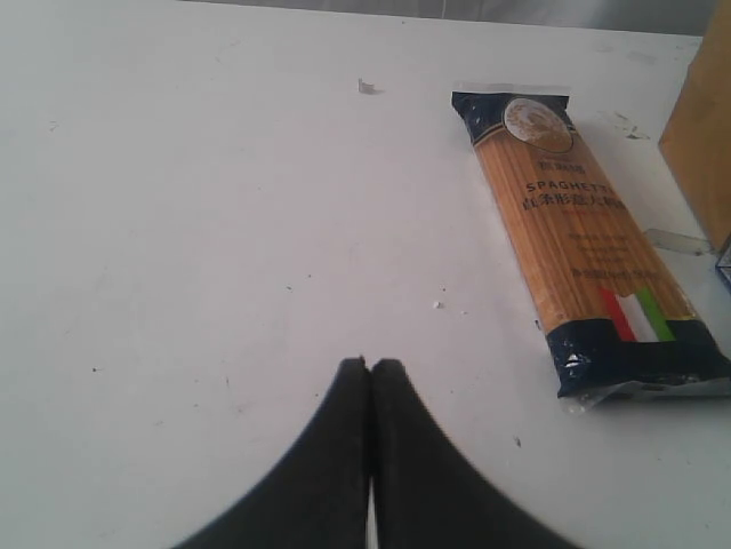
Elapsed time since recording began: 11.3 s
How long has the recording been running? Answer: The recording has been running for 11.3 s.
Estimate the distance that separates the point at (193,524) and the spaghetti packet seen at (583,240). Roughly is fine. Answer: 27cm
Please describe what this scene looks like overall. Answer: A packet of spaghetti with dark ends and an orange-brown middle lies on the right side of a pale, slightly marked surface. Part of a brown object shows at the right edge, and the dark gripper pokes in from the bottom. The left side of the surface is mostly empty.
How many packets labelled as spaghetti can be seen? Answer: Just one
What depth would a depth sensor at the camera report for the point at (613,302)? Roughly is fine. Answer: 33cm
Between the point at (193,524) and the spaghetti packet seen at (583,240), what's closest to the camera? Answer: the point at (193,524)
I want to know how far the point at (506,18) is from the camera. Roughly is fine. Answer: 86cm
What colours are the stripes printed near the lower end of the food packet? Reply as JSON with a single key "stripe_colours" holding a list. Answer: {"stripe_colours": ["red", "white", "green"]}
